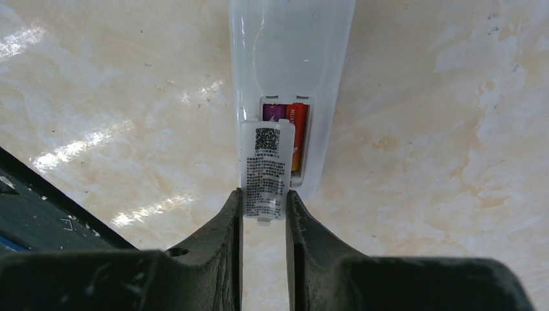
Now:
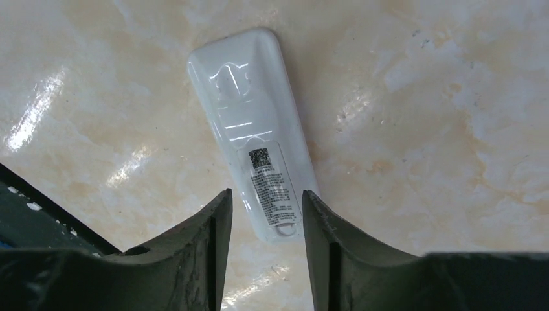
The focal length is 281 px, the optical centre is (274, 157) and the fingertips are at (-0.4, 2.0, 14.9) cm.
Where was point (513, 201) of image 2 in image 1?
[471, 194]
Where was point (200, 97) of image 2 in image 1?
[234, 13]
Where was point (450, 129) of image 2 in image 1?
[463, 124]
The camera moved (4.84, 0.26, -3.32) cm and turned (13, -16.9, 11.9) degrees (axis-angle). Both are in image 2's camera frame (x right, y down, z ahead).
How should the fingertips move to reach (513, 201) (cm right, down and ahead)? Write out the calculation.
Match in image 1: (471, 194)
Lens distortion: small
Corrected for the turn = (471, 194) rotated by (-13, 16.9, -11.9) degrees = (662, 216)
Disparity in x = 662 − 513 = 149 px
Pixels from centre = 662 − 274 = 388 px
Depth = (focal length × move right − pixels from centre × move ahead) ÷ disparity = (281 × 4.84 − 388 × (-3.32)) ÷ 149 = (1360.04 − (-1288.16)) ÷ 149 = 2648.2 ÷ 149 = 17.8 cm
Right of the camera ≈ 15.4 cm
Down from the camera ≈ 2.8 cm
Offset = (right, down, depth) − fingertips = (15.4, 2.8, 17.8) − (-0.4, 2.0, 14.9) = (15.8, 0.8, 2.9) cm
Would the fingertips close on that exact spot? no
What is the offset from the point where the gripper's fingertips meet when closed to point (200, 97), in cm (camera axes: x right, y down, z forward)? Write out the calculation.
Match in image 1: (234, 13)
Lens distortion: small
Corrected for the turn = (234, 13) rotated by (-13, 16.9, -11.9) degrees = (297, 89)
Disparity in x = 297 − 200 = 97 px
Pixels from centre = 297 − 274 = 23 px
Depth = (focal length × move right − pixels from centre × move ahead) ÷ disparity = (281 × 4.84 − 23 × (-3.32)) ÷ 97 = (1360.04 − (-76.36)) ÷ 97 = 1436.4 ÷ 97 = 14.8 cm
Right of the camera = (x − centre x) × depth ÷ focal length = (200 − 274) × 14.8 ÷ 281 = -3.9 cm
Down from the camera = (y − centre y) × depth ÷ focal length = (97 − 157) × 14.8 ÷ 281 = -3.2 cm
Offset = (right, down, depth) − fingertips = (-3.9, -3.2, 14.8) − (-0.4, 2.0, 14.9) = (-3.5, -5.2, -0.1) cm
Would the fingertips close on that exact spot? no
